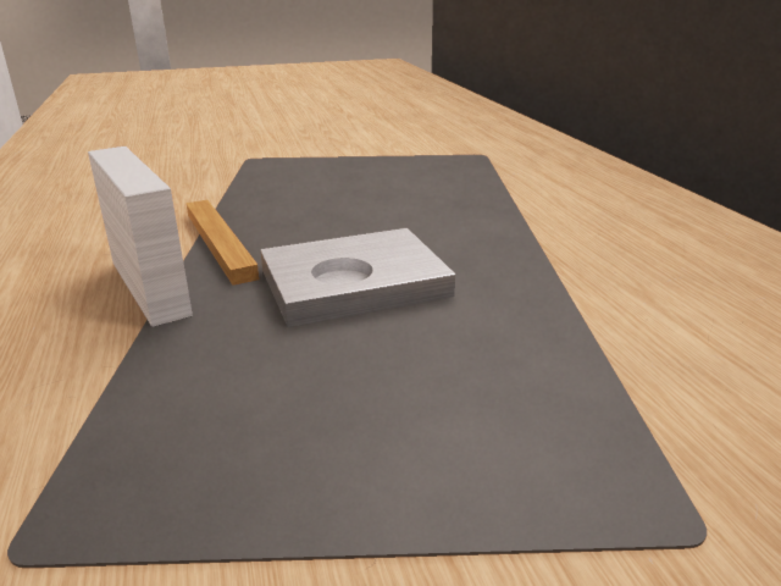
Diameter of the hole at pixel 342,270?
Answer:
4.8cm
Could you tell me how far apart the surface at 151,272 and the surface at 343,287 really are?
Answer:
13.3cm
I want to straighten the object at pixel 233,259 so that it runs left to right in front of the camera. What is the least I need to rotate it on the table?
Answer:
63 deg
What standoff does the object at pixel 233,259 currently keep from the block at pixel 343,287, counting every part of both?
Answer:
0.6cm
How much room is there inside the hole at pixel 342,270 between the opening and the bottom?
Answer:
1.1cm
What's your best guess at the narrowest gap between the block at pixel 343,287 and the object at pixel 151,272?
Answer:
6.2cm
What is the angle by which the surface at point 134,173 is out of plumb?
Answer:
90 deg
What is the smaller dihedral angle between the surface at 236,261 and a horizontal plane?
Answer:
1 deg
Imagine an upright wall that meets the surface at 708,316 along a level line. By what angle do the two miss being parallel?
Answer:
90 deg
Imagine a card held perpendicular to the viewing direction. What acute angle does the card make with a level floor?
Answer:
62 deg
